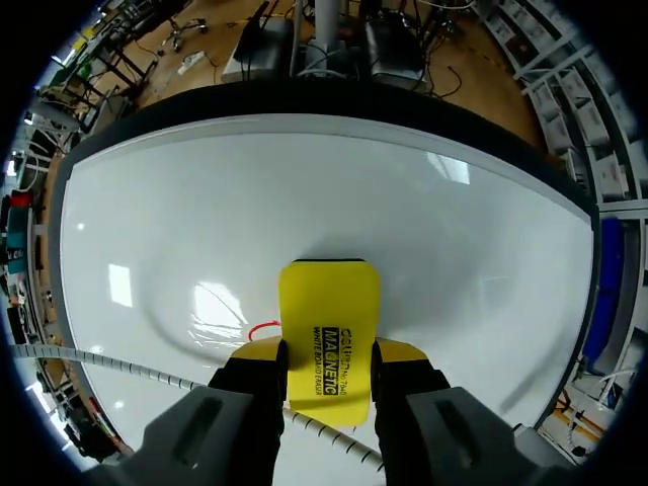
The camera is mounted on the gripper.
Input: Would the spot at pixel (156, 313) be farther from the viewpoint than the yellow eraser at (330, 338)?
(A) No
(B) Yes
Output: (B) Yes
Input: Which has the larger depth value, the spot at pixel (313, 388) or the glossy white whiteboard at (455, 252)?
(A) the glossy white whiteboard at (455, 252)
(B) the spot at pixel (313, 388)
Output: (A) the glossy white whiteboard at (455, 252)
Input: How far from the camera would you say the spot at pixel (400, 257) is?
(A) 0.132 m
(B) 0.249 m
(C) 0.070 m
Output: (A) 0.132 m
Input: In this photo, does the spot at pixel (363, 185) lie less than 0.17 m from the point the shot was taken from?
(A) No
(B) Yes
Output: (B) Yes
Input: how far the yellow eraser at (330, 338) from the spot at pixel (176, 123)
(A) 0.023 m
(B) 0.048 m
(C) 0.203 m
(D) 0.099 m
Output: (C) 0.203 m
